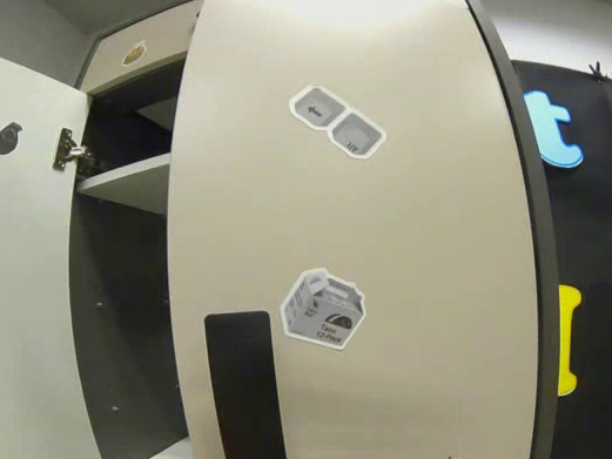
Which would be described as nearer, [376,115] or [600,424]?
[376,115]

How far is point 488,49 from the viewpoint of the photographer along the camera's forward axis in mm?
298

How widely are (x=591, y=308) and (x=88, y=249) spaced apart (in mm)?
1070

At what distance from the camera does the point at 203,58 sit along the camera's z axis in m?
0.312

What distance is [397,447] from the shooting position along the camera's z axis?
0.721ft

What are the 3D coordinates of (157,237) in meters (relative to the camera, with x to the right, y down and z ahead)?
(-0.241, 0.007, 0.585)

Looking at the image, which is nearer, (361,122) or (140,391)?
(361,122)

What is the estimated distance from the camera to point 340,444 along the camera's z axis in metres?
0.225

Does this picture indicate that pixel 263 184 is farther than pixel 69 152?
No

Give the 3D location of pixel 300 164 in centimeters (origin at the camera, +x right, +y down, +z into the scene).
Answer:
(-0.5, -5.4, 27.4)

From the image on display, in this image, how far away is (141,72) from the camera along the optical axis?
0.415 m

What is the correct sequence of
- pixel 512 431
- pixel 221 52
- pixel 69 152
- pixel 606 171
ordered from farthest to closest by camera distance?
pixel 606 171, pixel 69 152, pixel 221 52, pixel 512 431

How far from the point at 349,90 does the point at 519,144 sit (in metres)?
0.145

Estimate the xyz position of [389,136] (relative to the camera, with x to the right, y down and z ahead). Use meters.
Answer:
(0.060, -0.082, 0.275)

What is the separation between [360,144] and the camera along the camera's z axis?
0.901 ft

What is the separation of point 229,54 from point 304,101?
0.328 ft

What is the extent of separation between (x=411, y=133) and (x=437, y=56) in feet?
0.336

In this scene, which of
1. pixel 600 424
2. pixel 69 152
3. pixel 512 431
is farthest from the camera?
pixel 600 424

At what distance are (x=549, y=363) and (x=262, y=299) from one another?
21.7 centimetres

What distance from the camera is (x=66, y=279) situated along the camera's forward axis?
37.4cm

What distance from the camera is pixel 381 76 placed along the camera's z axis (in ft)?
0.952

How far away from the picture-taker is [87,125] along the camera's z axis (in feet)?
1.399

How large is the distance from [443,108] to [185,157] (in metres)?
0.207
